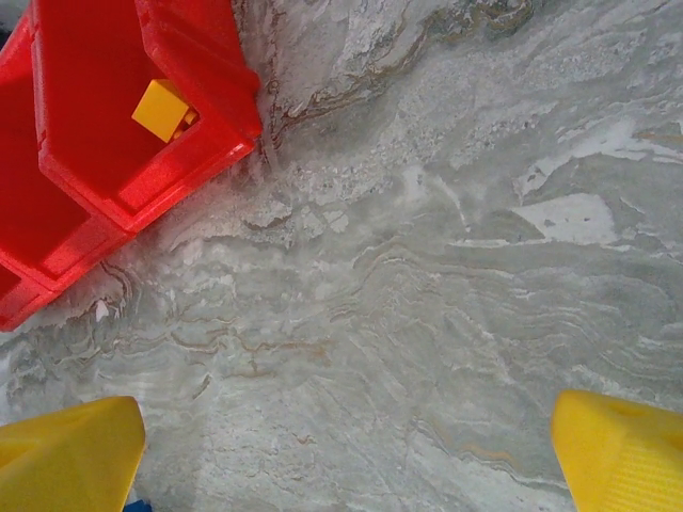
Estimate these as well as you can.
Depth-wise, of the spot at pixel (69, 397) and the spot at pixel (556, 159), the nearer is the spot at pixel (556, 159).
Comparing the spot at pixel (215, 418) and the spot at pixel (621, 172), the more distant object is the spot at pixel (215, 418).
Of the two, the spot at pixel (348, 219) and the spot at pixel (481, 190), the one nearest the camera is the spot at pixel (481, 190).
